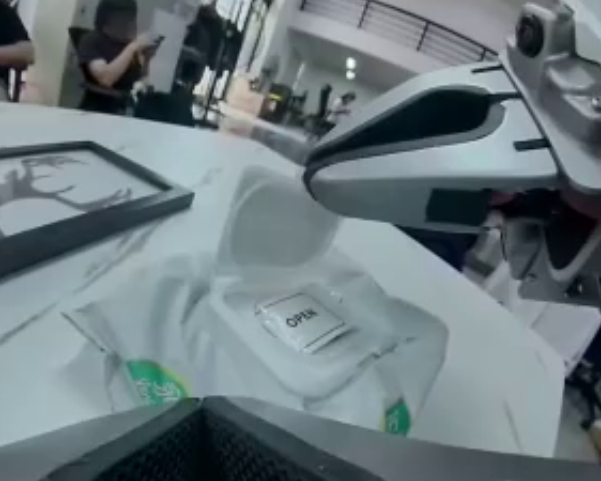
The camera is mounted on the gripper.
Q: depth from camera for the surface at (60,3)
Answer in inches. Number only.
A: 57.5
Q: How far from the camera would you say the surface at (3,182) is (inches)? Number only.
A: 6.7
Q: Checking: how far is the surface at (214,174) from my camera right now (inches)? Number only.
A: 16.5
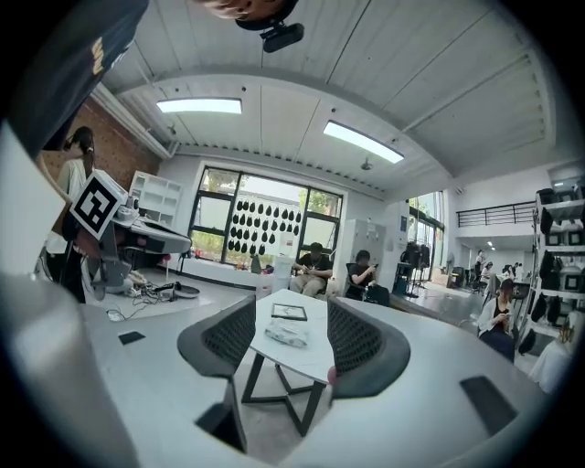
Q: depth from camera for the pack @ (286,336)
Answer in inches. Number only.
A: 19.5
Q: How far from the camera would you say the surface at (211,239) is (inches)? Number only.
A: 114.6
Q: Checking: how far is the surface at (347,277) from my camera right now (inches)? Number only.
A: 104.1
